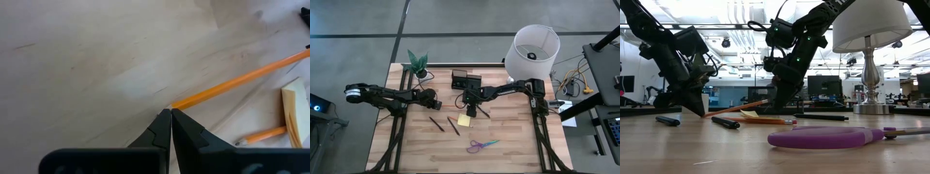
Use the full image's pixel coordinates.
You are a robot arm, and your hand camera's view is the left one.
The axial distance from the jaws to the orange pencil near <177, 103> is 0.009 m.
